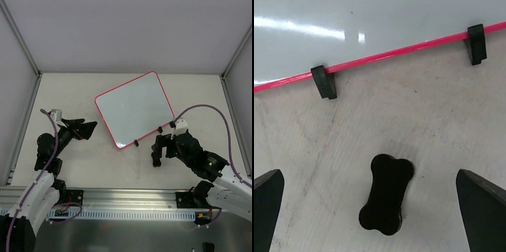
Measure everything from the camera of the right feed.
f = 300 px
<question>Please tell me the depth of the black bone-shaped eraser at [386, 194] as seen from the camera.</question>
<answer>270 mm</answer>
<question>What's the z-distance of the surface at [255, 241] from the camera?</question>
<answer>113 mm</answer>
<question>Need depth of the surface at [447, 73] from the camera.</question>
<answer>301 mm</answer>
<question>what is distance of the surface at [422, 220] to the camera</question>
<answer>278 mm</answer>
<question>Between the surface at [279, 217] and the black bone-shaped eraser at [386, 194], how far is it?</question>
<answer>119 mm</answer>
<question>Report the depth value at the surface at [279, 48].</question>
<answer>288 mm</answer>
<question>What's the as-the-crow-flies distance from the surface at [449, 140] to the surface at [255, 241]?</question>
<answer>212 mm</answer>
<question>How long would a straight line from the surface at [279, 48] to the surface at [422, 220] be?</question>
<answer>212 mm</answer>
